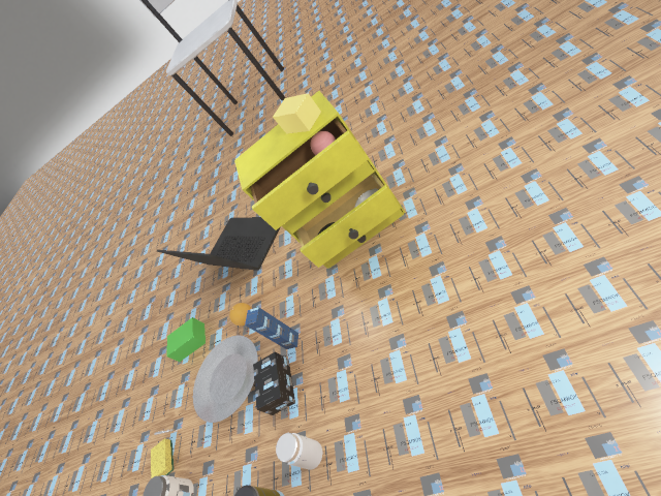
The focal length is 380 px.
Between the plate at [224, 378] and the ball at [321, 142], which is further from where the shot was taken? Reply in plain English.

Farther: the plate

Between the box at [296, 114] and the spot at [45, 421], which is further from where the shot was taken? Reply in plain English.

Farther: the spot at [45, 421]

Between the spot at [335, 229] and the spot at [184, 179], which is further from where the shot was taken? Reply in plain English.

Farther: the spot at [184, 179]

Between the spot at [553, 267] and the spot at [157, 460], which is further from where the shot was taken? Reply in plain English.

Farther: the spot at [157, 460]

